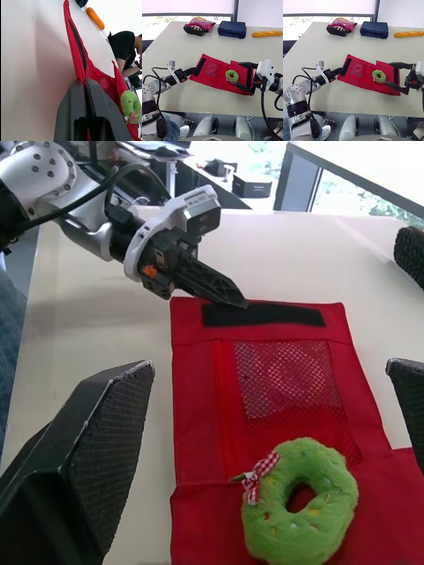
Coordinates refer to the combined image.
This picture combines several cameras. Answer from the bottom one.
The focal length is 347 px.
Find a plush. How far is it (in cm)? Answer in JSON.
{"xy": [304, 507], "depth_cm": 21.2}
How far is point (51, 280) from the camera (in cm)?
43.2
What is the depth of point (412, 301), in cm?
52.6
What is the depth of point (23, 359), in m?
0.330
